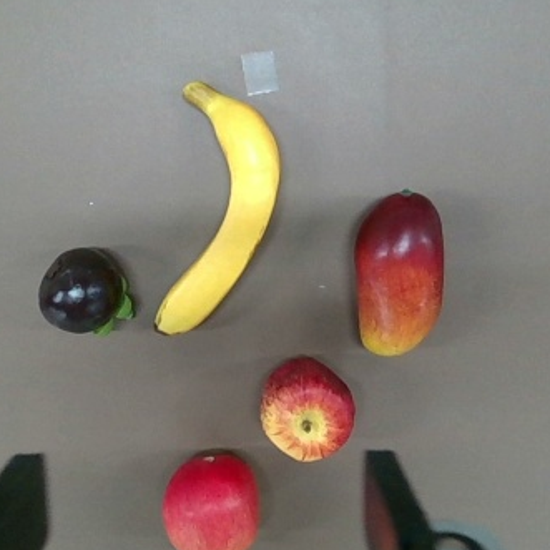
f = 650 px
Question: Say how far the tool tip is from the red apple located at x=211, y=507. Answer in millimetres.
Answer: 336

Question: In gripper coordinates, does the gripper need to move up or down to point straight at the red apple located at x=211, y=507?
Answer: down

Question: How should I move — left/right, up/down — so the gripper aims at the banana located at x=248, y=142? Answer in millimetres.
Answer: 10 right, 99 up

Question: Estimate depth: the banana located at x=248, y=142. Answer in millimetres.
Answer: 452

